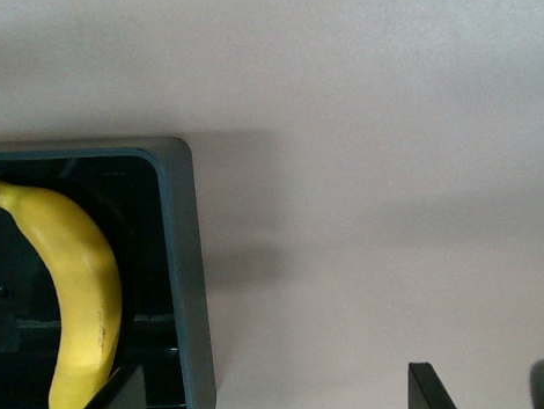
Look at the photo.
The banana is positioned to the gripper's left.
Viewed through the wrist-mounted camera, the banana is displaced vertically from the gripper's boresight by 0.9 inches up.
